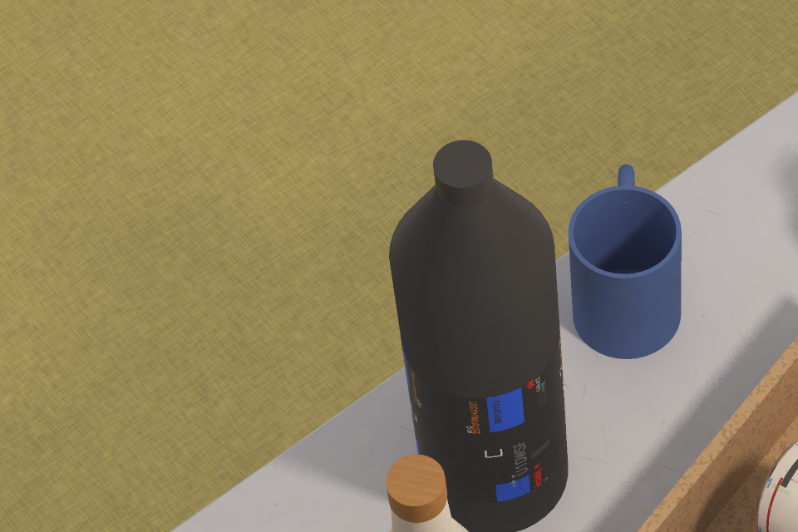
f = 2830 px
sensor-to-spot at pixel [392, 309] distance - 2.48 metres
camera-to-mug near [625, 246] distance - 1.74 metres
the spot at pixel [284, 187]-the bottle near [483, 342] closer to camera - the bottle near [483, 342]
